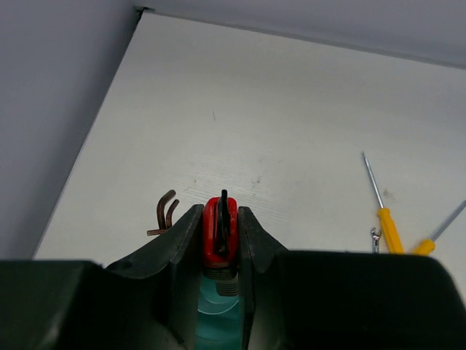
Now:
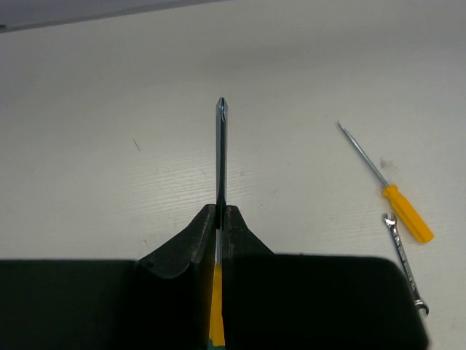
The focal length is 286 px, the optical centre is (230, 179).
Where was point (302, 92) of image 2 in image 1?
[344, 123]
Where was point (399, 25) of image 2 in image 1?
[435, 102]
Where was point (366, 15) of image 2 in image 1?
[412, 87]
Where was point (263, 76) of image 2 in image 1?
[319, 102]
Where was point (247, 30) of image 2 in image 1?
[320, 68]
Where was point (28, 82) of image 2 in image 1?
[157, 51]
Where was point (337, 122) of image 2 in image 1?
[362, 152]
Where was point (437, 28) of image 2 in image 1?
[464, 114]
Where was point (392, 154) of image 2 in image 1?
[395, 189]
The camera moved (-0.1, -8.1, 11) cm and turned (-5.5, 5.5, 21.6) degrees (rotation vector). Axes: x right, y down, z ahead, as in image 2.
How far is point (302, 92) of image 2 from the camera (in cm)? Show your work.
In image 1: (344, 123)
Lens distortion: small
Corrected for the turn = (344, 123) rotated by (5.5, -5.5, -21.6) degrees = (283, 63)
Disparity in y = 63 - 92 = -29 px
Pixels from centre = 63 - 179 = -116 px
Depth = (focal length · move down - pixels from centre · move ahead) / disparity = (286 · (-8.1) - (-116) · 11) / (-29) = (-2316.6 - (-1276)) / (-29) = -1040.6 / (-29) = 35.9 cm
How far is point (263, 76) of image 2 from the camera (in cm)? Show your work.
In image 1: (319, 102)
Lens distortion: small
Corrected for the turn = (319, 102) rotated by (5.5, -5.5, -21.6) degrees = (253, 51)
Disparity in y = 51 - 76 = -25 px
Pixels from centre = 51 - 179 = -128 px
Depth = (focal length · move down - pixels from centre · move ahead) / disparity = (286 · (-8.1) - (-128) · 11) / (-25) = (-2316.6 - (-1408)) / (-25) = -908.6 / (-25) = 36.3 cm
